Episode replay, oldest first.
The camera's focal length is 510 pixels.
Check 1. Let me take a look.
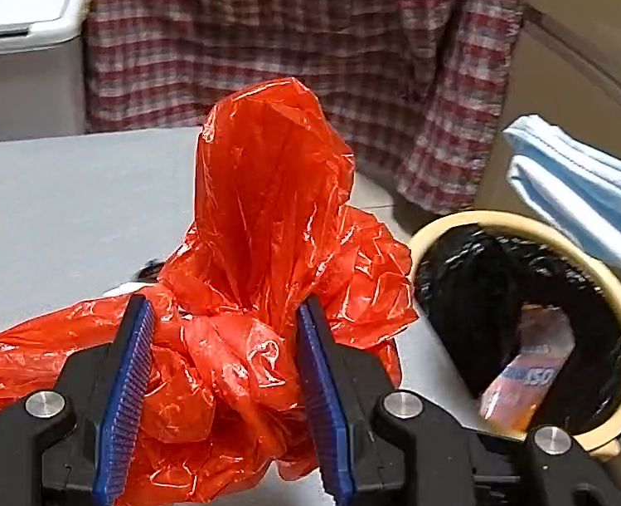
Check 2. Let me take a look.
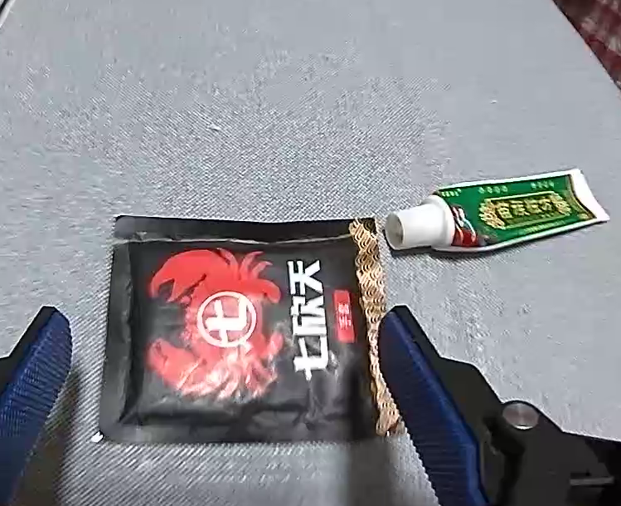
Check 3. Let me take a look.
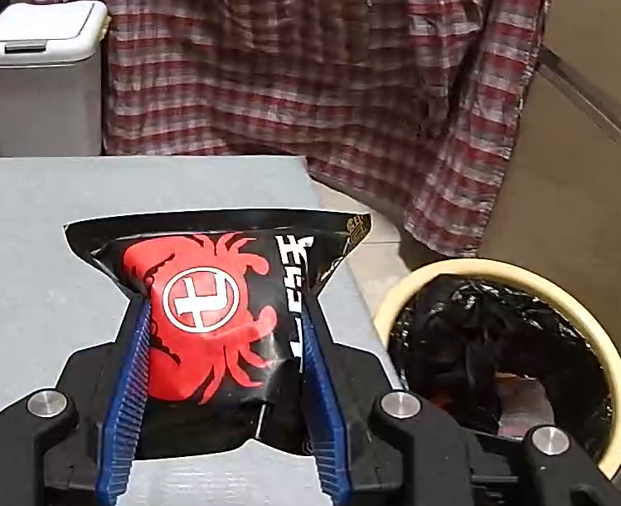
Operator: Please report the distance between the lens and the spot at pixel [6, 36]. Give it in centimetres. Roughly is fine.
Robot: ~59 centimeters
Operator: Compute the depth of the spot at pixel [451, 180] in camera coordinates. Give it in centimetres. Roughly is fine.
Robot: ~78 centimeters
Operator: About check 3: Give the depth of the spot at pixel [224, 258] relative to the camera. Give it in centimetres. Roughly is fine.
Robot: ~12 centimeters
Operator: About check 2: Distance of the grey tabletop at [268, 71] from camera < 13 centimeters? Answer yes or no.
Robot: no
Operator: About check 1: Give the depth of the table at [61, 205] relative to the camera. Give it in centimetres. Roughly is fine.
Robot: ~40 centimeters
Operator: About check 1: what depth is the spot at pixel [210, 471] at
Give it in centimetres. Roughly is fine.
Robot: ~12 centimeters
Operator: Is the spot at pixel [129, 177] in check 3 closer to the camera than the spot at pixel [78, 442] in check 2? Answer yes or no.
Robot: no
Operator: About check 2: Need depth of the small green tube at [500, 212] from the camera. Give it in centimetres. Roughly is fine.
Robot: ~19 centimeters
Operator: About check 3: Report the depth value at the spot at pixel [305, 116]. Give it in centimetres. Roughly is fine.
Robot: ~97 centimeters
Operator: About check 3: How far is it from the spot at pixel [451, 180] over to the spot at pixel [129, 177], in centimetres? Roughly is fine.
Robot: ~51 centimeters
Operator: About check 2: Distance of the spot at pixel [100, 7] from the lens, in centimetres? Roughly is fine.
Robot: ~21 centimeters
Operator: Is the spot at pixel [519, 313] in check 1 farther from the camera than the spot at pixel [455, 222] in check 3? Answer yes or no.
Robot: no
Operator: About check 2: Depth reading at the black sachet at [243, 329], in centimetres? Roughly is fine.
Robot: ~15 centimeters
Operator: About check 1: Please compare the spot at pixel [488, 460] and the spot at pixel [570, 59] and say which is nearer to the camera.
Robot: the spot at pixel [488, 460]
